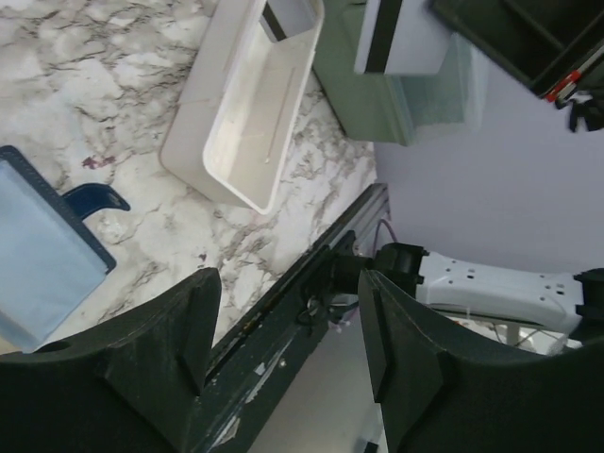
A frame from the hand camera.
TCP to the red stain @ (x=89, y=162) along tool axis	122mm
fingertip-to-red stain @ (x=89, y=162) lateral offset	Left 145mm
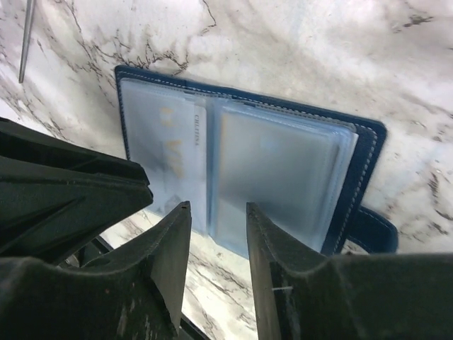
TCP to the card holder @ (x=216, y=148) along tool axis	25mm
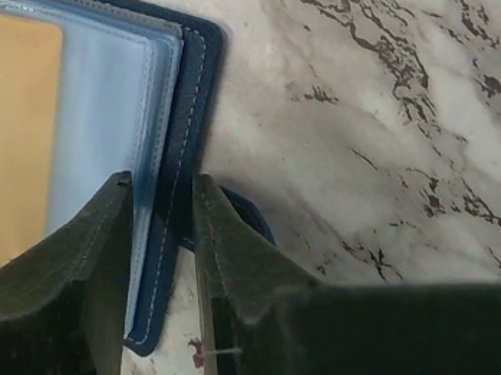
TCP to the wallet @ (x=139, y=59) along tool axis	21mm
